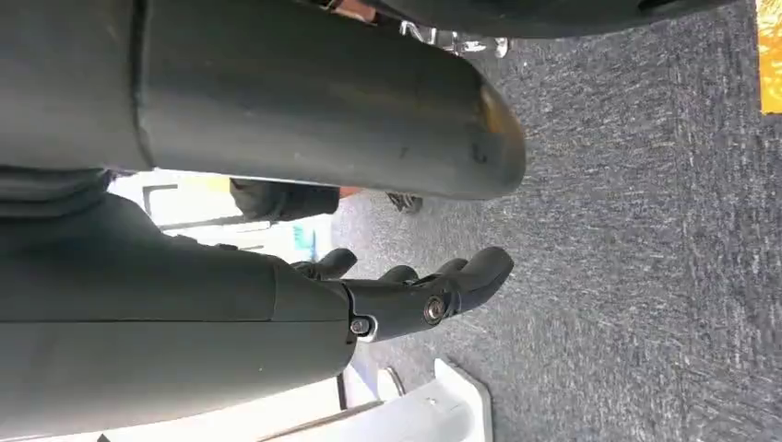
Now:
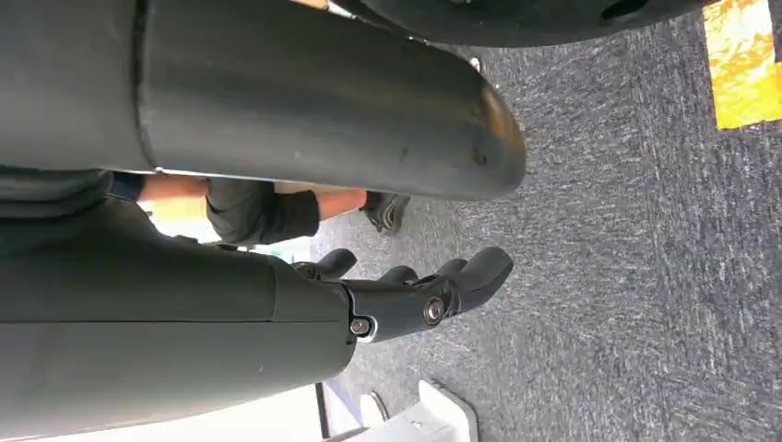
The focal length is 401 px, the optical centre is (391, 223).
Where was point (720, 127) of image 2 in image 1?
[765, 111]
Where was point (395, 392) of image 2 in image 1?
[411, 369]
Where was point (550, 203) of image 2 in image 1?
[574, 187]
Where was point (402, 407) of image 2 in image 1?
[418, 383]
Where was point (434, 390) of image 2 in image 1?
[450, 369]
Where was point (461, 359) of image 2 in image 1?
[477, 340]
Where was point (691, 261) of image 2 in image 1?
[722, 253]
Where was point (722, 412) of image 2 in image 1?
[745, 407]
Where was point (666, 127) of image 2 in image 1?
[704, 110]
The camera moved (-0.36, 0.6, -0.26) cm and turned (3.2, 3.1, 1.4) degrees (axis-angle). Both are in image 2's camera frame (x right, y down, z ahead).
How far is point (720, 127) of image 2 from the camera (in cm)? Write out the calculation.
In image 1: (765, 111)
Lens distortion: small
Without the rotation = (765, 111) rotated by (-3.2, -3.1, -1.4) degrees = (719, 131)
Disparity in y = 131 − 127 = 4 px, too small to triangulate
Estimated depth ≈ 54.3 cm
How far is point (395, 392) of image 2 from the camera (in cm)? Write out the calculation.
In image 1: (411, 369)
Lens distortion: small
Without the rotation = (411, 369) rotated by (-3.2, -3.1, -1.4) degrees = (393, 394)
Disparity in x = 393 − 395 = -2 px, too small to triangulate
Estimated depth ≈ 169.6 cm
